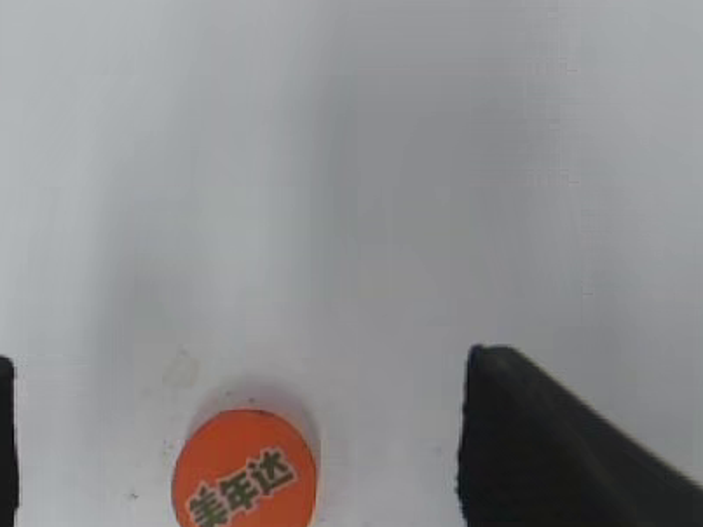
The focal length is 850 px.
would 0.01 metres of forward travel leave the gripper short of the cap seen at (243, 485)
Yes.
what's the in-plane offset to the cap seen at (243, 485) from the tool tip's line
It needs 0.001 metres right and 0.035 metres down.
